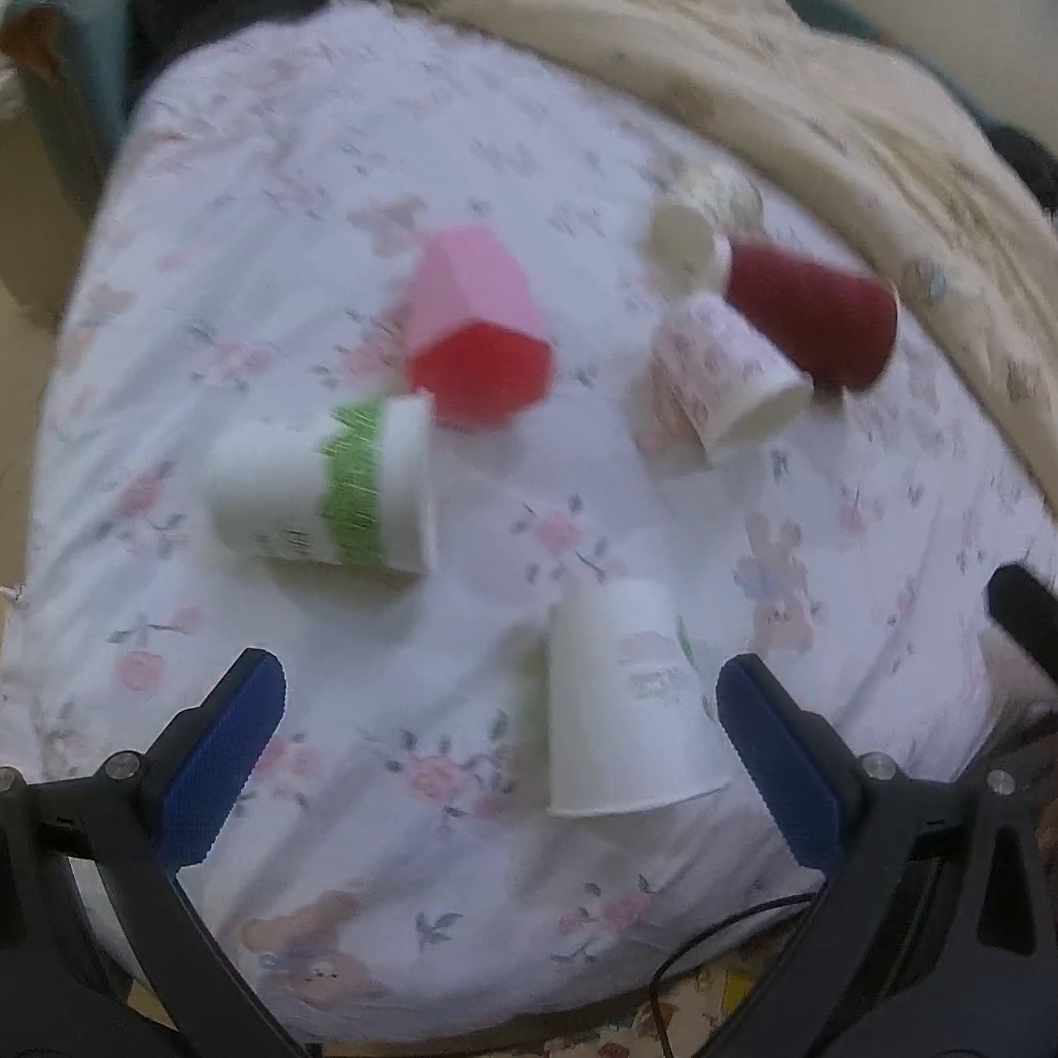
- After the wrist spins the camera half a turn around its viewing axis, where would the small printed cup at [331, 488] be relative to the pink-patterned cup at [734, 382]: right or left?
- Right.
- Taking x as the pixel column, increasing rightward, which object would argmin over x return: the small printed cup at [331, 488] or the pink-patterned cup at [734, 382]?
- The small printed cup.
